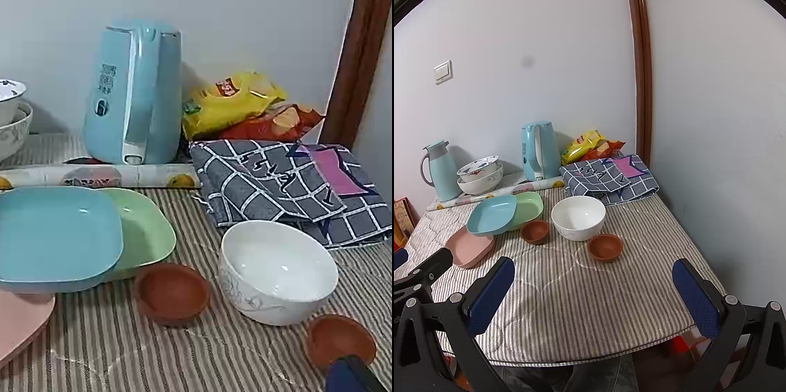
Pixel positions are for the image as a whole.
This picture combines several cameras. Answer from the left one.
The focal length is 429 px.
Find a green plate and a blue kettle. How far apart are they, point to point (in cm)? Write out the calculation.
Green plate: pixel (145, 225), depth ≈ 50.1 cm
Blue kettle: pixel (135, 93), depth ≈ 49.6 cm
Offset in the image plane ≈ 16.0 cm
Depth offset = 50.1 − 49.6 = 0.5 cm
Distance = √(offset in the image plane² + depth offset²) = √(16.0² + 0.5²) = 16.0 cm
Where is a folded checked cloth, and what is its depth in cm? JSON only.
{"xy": [295, 184], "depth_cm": 56.2}
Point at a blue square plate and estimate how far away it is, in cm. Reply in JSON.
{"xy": [48, 239], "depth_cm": 41.7}
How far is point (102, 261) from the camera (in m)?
0.38
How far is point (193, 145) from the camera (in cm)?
57.1
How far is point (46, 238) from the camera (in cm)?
41.9
